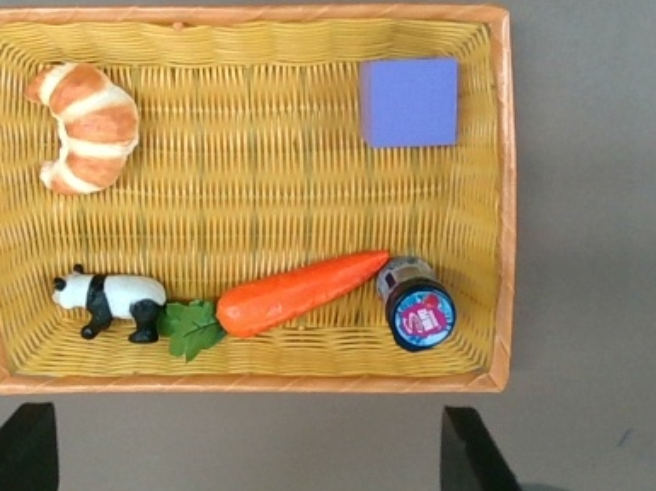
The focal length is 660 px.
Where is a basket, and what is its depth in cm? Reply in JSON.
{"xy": [253, 179], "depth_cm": 53.2}
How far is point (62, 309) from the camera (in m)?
0.543
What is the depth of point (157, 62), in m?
0.514
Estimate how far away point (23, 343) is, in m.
0.514
